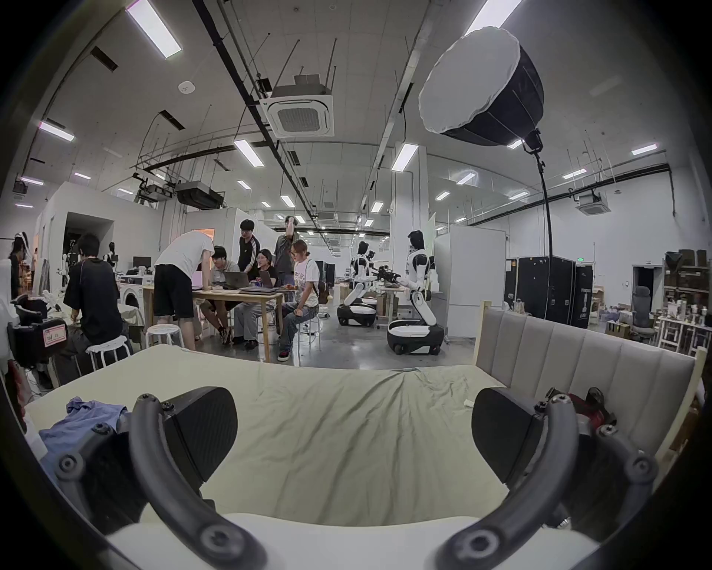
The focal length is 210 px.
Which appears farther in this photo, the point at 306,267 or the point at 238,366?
the point at 306,267

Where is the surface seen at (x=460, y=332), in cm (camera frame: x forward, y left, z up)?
(293.9, -159.5, -72.8)

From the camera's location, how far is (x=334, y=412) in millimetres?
670

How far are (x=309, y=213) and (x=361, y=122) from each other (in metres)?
4.402

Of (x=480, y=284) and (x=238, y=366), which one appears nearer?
(x=238, y=366)

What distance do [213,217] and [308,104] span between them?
19.040 ft

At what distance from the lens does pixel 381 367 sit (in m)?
2.110

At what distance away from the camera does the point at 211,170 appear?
566.5 centimetres

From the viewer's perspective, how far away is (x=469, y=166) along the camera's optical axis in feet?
19.915

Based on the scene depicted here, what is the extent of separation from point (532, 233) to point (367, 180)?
6093 millimetres

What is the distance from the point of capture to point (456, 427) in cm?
55.7

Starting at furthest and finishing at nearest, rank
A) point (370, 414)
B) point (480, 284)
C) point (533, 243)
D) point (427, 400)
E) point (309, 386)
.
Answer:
point (533, 243), point (480, 284), point (309, 386), point (427, 400), point (370, 414)

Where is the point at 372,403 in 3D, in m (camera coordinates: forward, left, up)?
(0.735, -0.064, -0.458)

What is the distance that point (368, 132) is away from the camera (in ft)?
16.451

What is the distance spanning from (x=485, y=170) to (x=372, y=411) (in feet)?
28.009

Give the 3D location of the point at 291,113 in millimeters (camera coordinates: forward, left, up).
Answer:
(2296, 930, 2473)

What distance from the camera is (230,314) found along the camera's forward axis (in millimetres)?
2486

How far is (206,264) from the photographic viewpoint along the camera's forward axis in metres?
1.805

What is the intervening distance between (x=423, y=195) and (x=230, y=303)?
224.93 inches

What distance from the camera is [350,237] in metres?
8.377

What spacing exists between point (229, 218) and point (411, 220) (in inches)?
232.79

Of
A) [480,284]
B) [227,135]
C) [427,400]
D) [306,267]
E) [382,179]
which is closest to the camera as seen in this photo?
[427,400]

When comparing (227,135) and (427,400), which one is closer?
(427,400)
